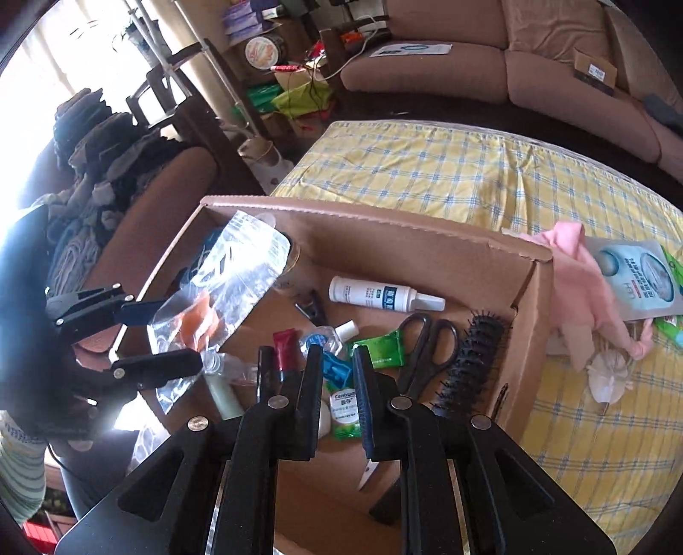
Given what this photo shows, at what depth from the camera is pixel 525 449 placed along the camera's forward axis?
13.9cm

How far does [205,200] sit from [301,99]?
1023 mm

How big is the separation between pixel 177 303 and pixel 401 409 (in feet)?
0.482

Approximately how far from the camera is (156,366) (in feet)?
0.357

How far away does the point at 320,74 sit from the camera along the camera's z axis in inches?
34.25

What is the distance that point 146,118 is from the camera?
2.346ft

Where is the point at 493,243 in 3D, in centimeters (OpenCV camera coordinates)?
(10.0, -2.5, 14.3)

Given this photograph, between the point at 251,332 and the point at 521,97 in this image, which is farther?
the point at 521,97

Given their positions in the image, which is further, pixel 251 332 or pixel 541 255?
pixel 251 332

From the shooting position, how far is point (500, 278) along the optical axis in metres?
0.160

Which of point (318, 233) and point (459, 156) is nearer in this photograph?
point (318, 233)

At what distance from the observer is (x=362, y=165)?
1.192 feet

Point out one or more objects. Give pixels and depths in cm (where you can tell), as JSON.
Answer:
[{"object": "yellow checked tablecloth", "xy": [469, 170], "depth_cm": 29.1}, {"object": "box", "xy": [406, 252], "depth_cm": 19.3}, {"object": "white spray bottle", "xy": [379, 294], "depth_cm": 22.6}, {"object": "hairbrush", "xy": [474, 358], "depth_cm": 18.3}, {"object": "green packet", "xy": [379, 348], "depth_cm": 21.5}, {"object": "mask packet", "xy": [640, 278]}]

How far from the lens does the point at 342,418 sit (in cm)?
19.6

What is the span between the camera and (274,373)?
0.764 ft

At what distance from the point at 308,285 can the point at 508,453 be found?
224 millimetres

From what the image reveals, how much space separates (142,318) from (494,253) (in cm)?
24.3

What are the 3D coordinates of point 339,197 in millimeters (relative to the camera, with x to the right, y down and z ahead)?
(5, -115, 340)
